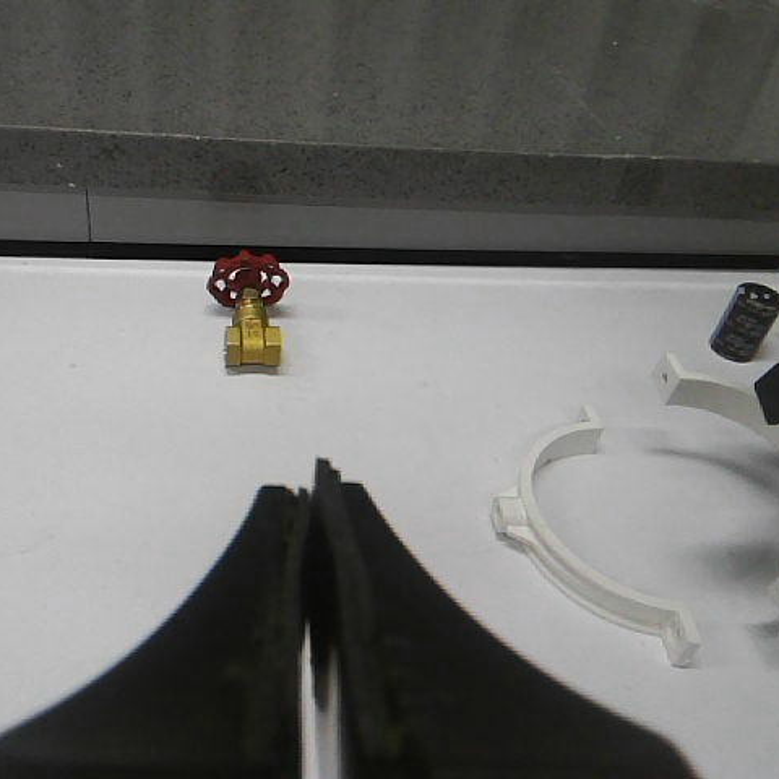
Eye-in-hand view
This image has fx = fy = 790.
1. how far away is the small black cylinder near column 755, row 304 from the camera in this shot
Report lengths in cm.
51.7 cm
